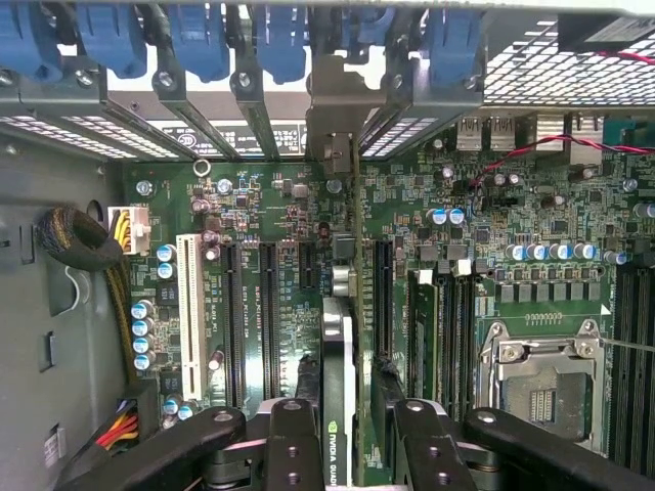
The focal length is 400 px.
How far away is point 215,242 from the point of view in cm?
21.0

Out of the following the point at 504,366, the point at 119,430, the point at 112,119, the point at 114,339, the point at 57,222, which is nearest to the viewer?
the point at 112,119

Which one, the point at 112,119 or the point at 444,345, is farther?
the point at 444,345

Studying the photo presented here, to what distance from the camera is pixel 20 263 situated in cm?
14.3

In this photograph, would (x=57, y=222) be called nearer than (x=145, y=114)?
No

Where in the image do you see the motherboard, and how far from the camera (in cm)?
(265, 257), 21.7 cm

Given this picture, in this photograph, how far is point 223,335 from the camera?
21.9cm

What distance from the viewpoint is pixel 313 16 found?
9.6 centimetres

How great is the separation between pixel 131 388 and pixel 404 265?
0.158m

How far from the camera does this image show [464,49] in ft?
0.320

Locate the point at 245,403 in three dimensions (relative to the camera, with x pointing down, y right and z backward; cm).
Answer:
(8.5, -4.5, -22.3)

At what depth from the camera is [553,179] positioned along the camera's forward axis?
226 millimetres

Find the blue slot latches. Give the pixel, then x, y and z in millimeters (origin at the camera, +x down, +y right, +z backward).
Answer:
(193,41), at (-48, -30, -91)

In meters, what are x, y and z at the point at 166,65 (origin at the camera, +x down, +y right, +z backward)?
(-0.048, -0.042, -0.104)

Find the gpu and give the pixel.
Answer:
[339,378]

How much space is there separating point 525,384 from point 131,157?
245 millimetres

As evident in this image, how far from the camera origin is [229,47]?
102 mm

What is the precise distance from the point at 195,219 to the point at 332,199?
73 millimetres

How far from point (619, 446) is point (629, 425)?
0.047 feet

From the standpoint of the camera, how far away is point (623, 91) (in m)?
0.168
